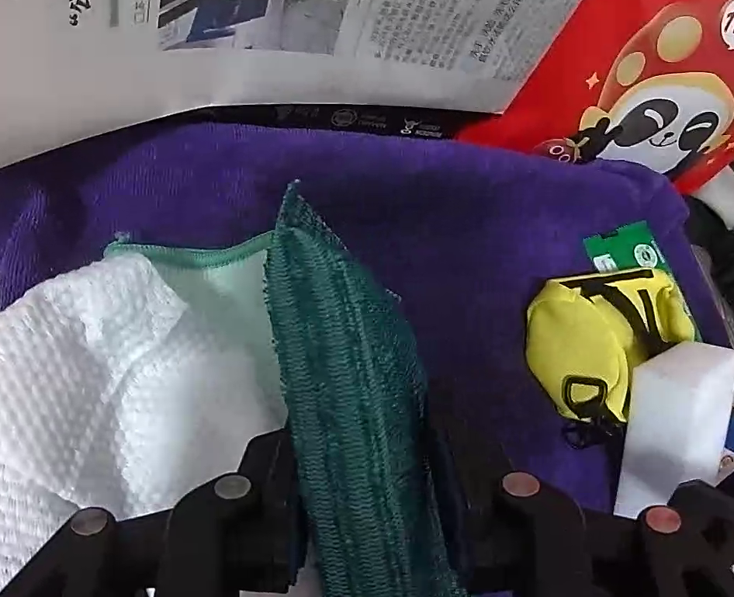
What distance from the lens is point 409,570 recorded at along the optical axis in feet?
0.310

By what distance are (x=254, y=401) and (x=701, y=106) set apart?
27.5cm

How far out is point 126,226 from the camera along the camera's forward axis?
0.467ft

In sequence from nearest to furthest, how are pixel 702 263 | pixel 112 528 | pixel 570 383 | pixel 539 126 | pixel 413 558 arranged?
1. pixel 112 528
2. pixel 413 558
3. pixel 570 383
4. pixel 539 126
5. pixel 702 263

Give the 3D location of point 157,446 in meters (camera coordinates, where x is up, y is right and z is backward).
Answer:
(-0.039, -0.054, -0.111)

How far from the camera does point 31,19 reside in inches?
3.23

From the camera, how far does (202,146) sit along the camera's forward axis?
148mm

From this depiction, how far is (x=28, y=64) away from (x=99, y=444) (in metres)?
0.098

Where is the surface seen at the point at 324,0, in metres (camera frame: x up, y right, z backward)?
(0.093, -0.014, -0.128)

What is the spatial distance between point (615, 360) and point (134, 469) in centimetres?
17.1

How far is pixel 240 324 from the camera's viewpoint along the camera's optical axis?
13.4 centimetres

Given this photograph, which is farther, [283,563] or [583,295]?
[583,295]

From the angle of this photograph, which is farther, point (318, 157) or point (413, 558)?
point (318, 157)

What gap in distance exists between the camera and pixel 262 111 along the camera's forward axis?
0.524 ft

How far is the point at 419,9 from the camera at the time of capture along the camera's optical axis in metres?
0.141

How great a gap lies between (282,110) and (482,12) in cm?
8.3

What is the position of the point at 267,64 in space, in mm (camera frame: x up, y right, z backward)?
(76, -33, -140)

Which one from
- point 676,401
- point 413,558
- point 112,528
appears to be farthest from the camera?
point 676,401

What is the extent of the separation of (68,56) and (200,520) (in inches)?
4.60

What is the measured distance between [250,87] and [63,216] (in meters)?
0.074

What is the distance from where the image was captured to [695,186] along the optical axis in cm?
30.4

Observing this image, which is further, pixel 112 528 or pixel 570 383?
pixel 570 383

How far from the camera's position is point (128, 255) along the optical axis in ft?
0.390
